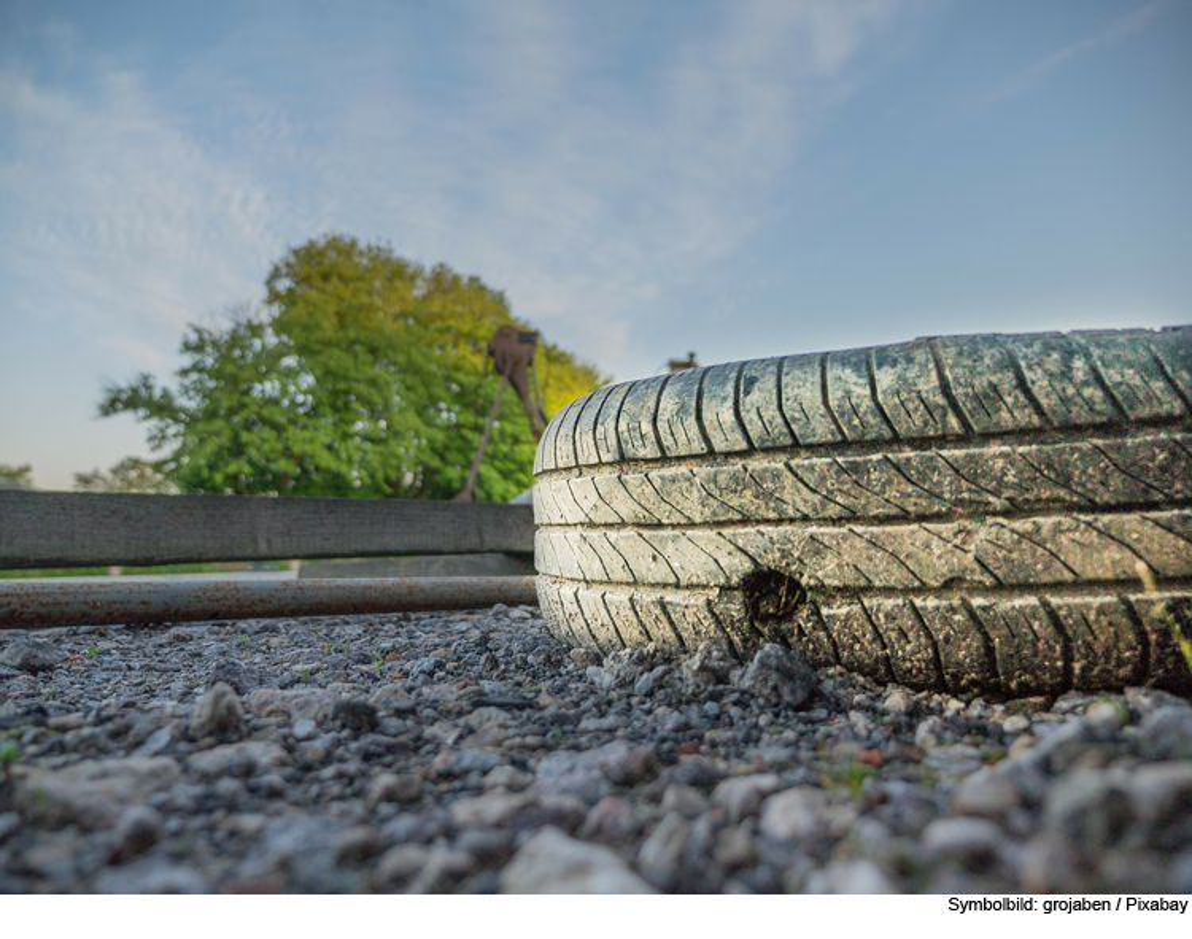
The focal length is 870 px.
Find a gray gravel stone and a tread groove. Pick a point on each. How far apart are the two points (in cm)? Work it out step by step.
Gray gravel stone: pixel (91, 790), depth ~ 29.2 cm
Tread groove: pixel (949, 390), depth ~ 40.7 cm
Gap across the image ~ 36.7 cm
Depth gap = 40.7 - 29.2 = 11.5 cm
Distance = sqrt(gap across the image**2 + depth gap**2) = sqrt(36.7**2 + 11.5**2) = 38.5 cm
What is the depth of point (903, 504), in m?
0.409
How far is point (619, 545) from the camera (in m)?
0.490
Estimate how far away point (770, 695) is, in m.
0.407
